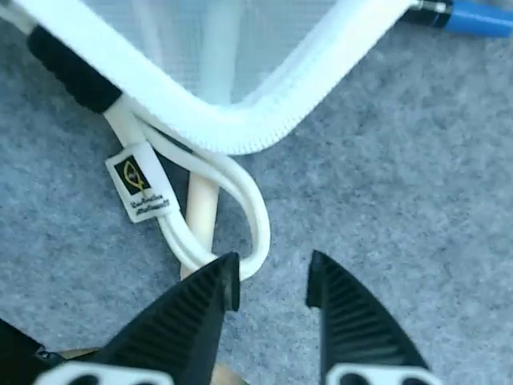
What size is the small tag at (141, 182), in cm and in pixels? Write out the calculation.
Physical size ~ 2.9 cm
Endpoints: (126, 148), (157, 216)
Size in the image = sqrt((157 - 126)**2 + (216 - 148)**2) = 75 px
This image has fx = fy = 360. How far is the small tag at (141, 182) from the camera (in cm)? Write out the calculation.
Distance = focal length * physical size / size in the image = 360 * 2.9 / 75 = 13.9 cm
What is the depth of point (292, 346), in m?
0.18
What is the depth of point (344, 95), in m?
0.14
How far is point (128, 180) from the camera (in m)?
0.14
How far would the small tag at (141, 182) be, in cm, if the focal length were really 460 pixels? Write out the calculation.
Distance = focal length * physical size / size in the image = 460 * 2.9 / 75 = 17.8 cm
